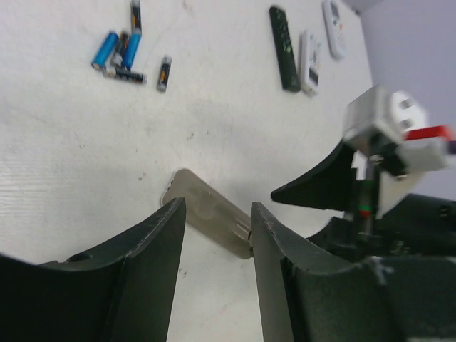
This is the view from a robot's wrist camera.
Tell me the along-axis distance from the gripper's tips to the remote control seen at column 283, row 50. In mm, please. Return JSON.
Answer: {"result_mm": 380}
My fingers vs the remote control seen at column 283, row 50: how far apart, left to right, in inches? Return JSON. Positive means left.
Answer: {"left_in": -3.8}
